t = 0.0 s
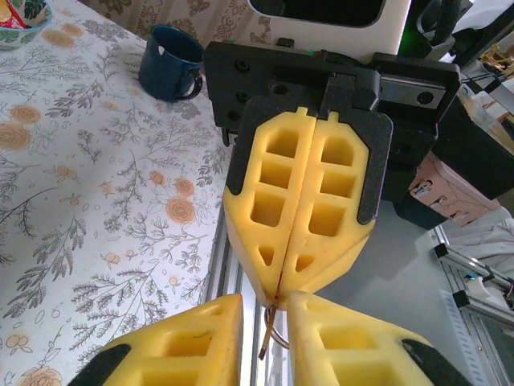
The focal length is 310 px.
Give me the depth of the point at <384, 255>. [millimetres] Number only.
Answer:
598
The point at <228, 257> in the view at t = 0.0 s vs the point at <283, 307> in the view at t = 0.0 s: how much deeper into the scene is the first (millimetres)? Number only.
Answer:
302
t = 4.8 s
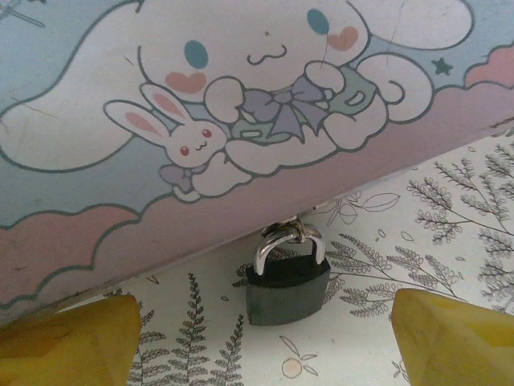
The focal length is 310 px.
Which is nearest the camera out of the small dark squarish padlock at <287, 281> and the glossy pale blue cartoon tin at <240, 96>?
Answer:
glossy pale blue cartoon tin
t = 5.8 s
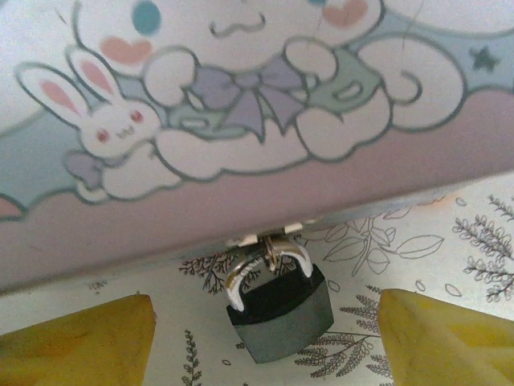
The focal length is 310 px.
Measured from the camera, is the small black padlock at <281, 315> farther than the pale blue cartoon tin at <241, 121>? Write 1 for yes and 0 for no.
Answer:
1
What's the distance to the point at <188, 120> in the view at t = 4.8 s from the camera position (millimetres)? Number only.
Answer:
74
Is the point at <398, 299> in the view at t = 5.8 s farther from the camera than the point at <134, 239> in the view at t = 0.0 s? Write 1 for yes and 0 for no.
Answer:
0
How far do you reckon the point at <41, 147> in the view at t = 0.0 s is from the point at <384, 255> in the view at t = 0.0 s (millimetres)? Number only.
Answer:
571
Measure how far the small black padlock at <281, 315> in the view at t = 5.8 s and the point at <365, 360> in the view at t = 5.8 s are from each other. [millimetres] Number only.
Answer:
44
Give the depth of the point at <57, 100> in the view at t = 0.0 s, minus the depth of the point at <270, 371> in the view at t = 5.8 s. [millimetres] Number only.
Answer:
286
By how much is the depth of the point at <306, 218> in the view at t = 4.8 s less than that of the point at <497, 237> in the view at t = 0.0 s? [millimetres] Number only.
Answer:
1066
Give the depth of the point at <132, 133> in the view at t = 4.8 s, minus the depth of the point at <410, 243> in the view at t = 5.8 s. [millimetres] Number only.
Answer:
-56
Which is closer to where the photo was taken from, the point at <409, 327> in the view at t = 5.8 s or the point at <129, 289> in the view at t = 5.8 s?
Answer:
point at <409, 327> in the view at t = 5.8 s
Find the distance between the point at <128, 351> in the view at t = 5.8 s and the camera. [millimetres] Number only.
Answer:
79
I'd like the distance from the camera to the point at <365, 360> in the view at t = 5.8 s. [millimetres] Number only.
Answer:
116
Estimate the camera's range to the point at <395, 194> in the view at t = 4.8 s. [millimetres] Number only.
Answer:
157
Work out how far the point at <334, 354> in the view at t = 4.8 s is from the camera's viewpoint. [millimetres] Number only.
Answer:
136
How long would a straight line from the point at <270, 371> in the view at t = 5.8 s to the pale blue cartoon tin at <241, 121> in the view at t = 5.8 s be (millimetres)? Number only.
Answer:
98
